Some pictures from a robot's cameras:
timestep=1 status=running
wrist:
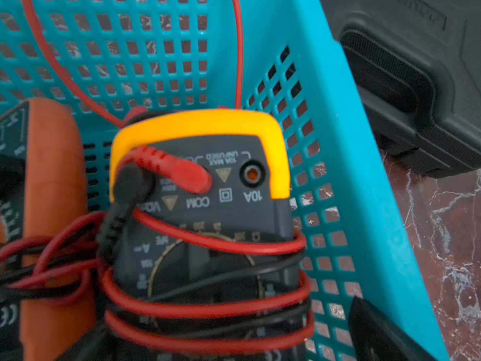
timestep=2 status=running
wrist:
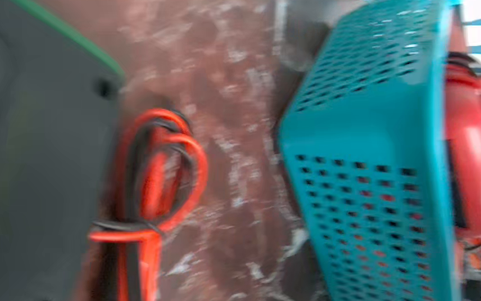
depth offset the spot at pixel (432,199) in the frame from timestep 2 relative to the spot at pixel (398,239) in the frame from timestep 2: -46 millimetres.
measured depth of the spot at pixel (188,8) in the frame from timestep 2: 202 millimetres.
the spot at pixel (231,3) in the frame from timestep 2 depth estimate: 241 millimetres.
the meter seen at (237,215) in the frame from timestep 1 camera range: 76 millimetres.
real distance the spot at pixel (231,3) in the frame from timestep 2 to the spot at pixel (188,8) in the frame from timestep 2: 47 millimetres.
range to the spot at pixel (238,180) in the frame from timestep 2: 240 millimetres.
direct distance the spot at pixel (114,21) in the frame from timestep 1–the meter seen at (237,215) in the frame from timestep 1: 121 millimetres.
